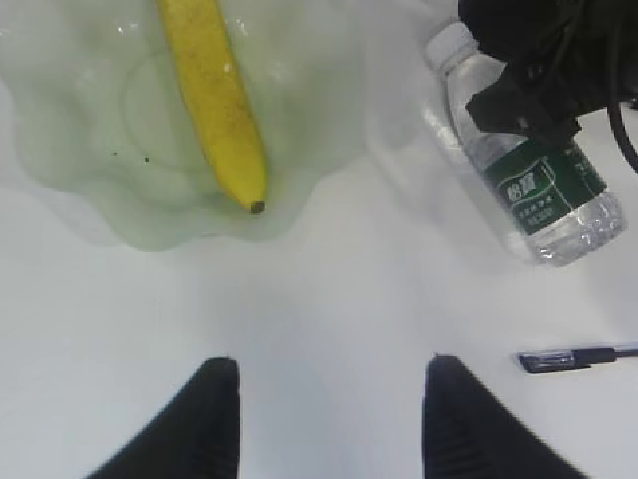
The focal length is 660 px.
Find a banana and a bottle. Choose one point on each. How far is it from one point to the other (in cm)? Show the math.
Banana: at (208, 65), depth ≈ 41.5 cm
Bottle: at (536, 179), depth ≈ 42.3 cm
Gap across the image ≈ 22.0 cm
Depth gap = 42.3 − 41.5 = 0.8 cm
Total distance = √(gap across the image² + depth gap²) = √(22.0² + 0.8²) = 22.0 cm
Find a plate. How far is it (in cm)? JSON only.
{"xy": [66, 118], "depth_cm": 40.1}
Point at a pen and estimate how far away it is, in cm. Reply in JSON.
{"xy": [615, 354], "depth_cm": 45.5}
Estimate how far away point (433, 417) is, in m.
0.109
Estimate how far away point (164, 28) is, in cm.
42.6
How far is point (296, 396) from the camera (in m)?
0.411
